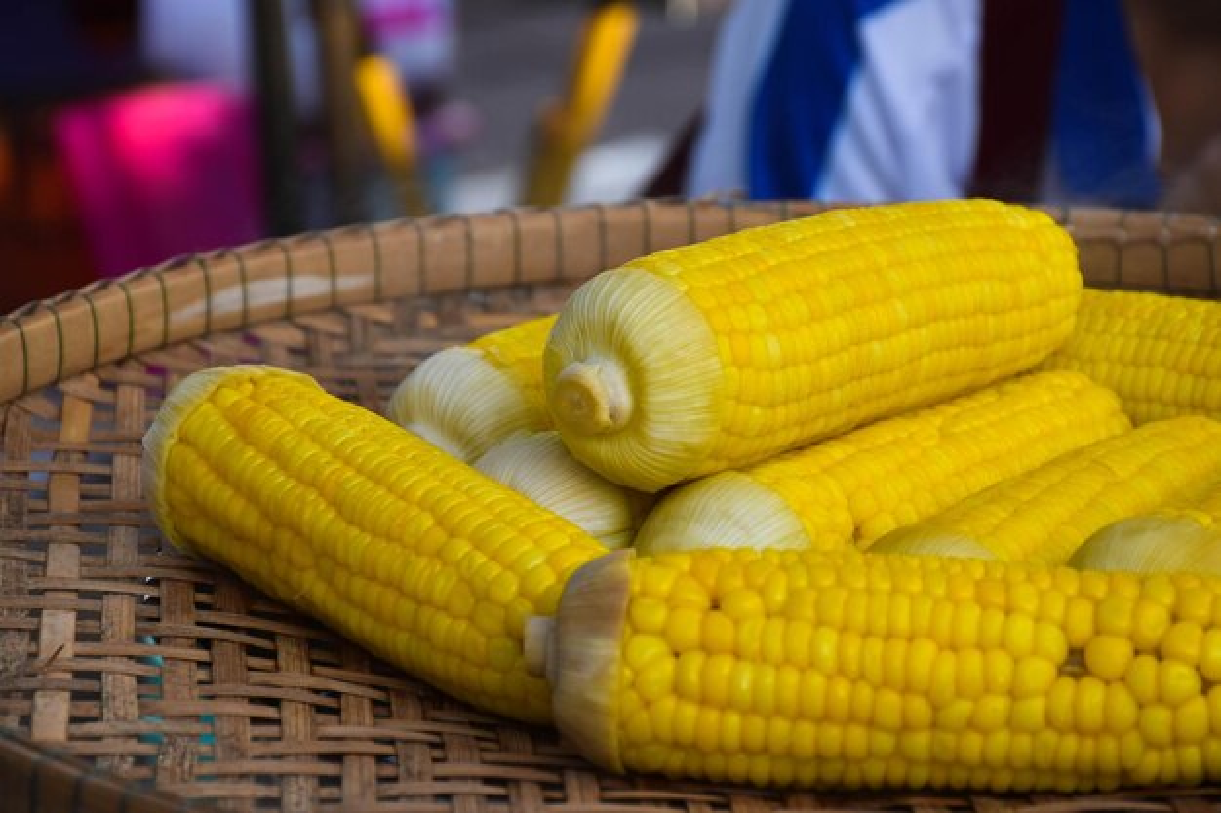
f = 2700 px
how much further is the point at (272, 283) than the point at (1149, 681) from the cam
A) 9cm
B) 19cm
B)
Give me the depth of the corn cob at (802, 334).
A) 69cm
B) 34cm
A)
how far between the corn cob at (802, 334) and the point at (1149, 681)
A) 7cm
B) 13cm
B)
What is the distance between the camera and the point at (361, 254)?
A) 82cm
B) 146cm
A)
What depth does the camera see the point at (1196, 264) at?
A) 82cm
B) 28cm
C) 48cm
A)
The point at (1196, 264) is how far from the point at (272, 283)?
A) 28cm
B) 17cm
C) 74cm
D) 46cm
A)
